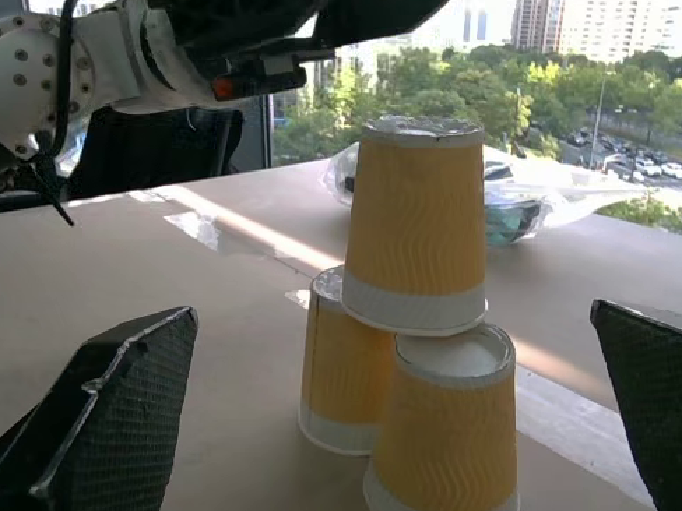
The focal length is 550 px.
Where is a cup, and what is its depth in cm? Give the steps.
Pixel: (442, 474)
Edge pixels: (377, 441), (514, 437)
Apparent size = sqrt((514 - 377)^2 + (441 - 437)^2) = 137 px
Real size: about 6.1 cm
Depth = focal length * real size / apparent size = 550 * 6.1 / 137 = 24.5 cm
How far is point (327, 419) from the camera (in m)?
0.294
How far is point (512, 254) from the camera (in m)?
0.547
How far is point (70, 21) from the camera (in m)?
0.272
